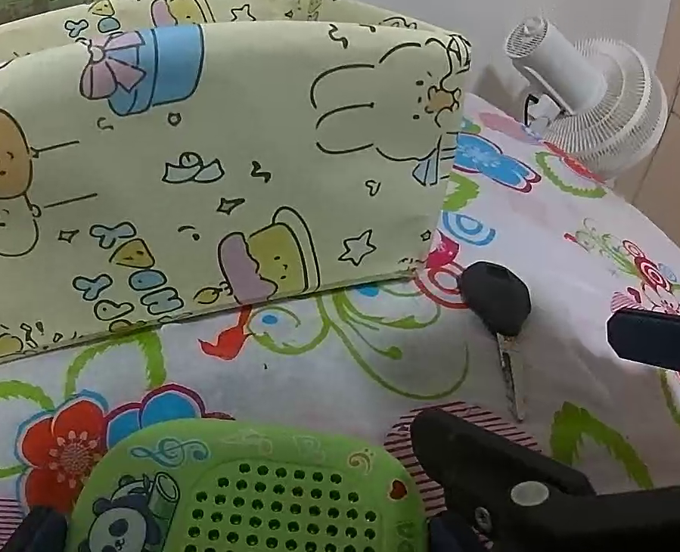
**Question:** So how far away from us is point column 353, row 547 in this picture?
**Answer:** Maybe 0.097m.

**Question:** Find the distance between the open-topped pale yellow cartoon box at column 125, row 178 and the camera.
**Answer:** That's 0.107m.

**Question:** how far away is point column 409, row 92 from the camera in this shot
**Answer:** That's 0.127m.

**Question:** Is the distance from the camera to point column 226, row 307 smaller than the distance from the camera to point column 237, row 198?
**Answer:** no

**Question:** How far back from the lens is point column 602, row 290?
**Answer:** Roughly 0.213m from the viewpoint.

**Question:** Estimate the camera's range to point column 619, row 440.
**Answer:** 0.145m or so.

